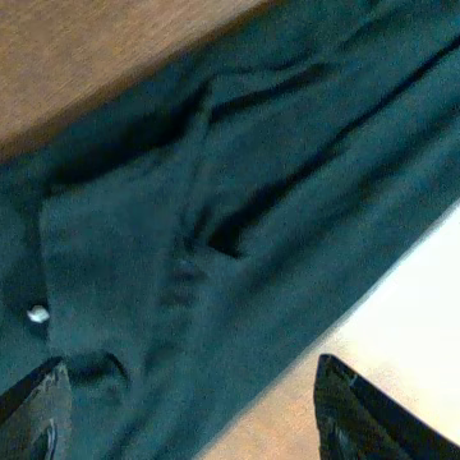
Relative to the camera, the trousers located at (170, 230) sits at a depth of 21cm.
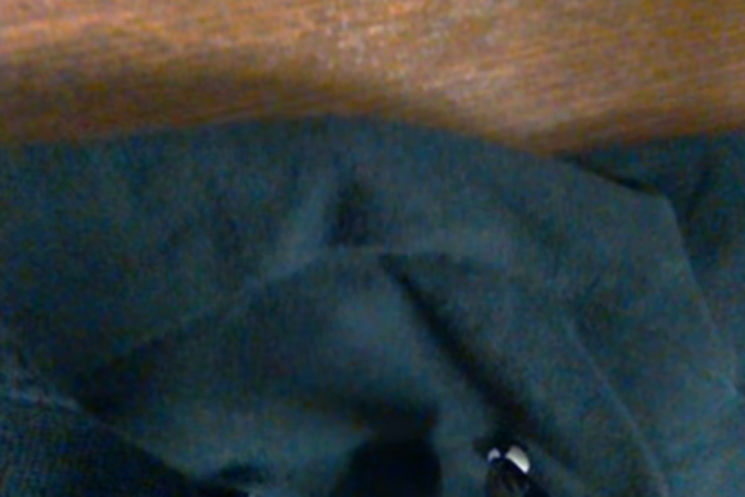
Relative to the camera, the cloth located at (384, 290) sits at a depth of 10cm.
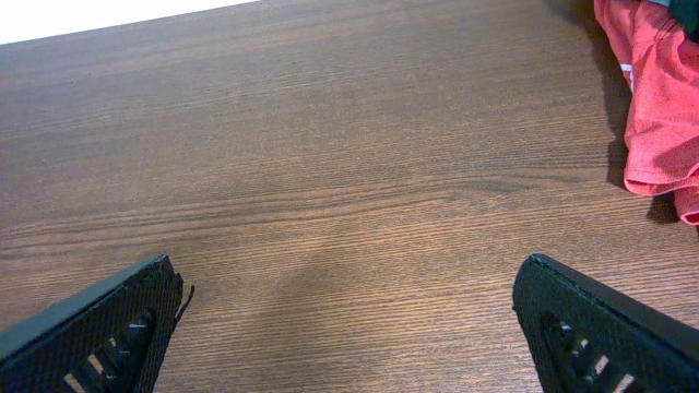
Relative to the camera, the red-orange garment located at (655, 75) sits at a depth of 30cm.
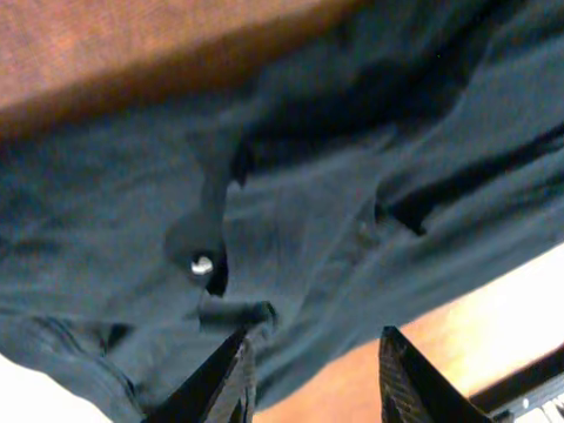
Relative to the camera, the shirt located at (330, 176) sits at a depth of 15cm.
